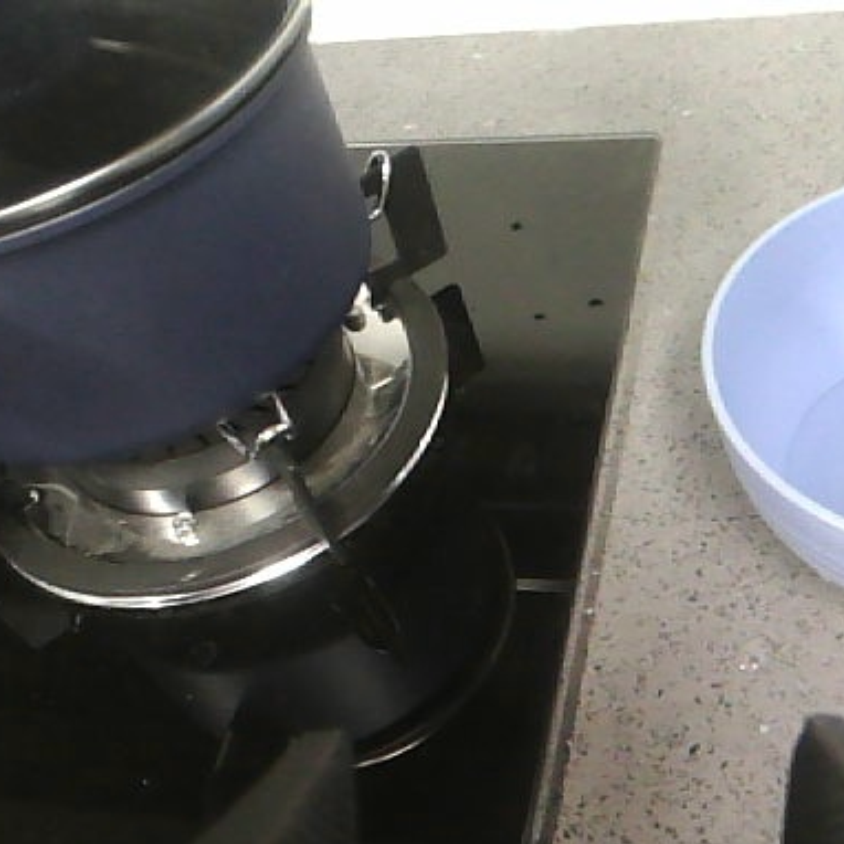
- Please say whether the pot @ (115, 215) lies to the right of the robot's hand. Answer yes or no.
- no
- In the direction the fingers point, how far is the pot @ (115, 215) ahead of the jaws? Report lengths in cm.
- 16.9 cm
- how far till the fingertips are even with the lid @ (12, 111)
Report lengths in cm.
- 18.9 cm
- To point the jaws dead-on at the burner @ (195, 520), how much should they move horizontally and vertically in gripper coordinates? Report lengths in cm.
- left: 12.7 cm, down: 6.3 cm
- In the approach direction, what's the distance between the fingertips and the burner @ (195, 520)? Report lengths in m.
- 0.247 m
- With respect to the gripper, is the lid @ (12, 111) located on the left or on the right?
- left
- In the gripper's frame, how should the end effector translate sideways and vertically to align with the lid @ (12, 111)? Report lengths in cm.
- left: 13.7 cm, up: 6.8 cm
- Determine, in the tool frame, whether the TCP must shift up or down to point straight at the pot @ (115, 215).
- up
